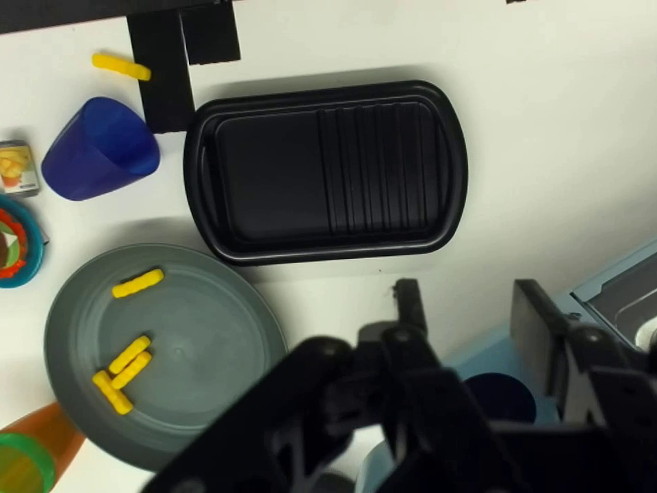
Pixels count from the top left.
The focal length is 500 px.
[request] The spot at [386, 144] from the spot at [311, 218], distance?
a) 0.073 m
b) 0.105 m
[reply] b
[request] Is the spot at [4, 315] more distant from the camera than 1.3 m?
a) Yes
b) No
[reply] b
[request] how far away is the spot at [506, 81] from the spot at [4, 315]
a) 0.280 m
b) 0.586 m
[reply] b
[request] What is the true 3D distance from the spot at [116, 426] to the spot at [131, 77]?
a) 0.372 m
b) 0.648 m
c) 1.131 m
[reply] a
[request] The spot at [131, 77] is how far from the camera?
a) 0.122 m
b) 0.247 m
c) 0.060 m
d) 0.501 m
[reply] d
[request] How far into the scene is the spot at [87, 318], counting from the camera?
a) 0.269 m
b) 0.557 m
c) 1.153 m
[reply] b
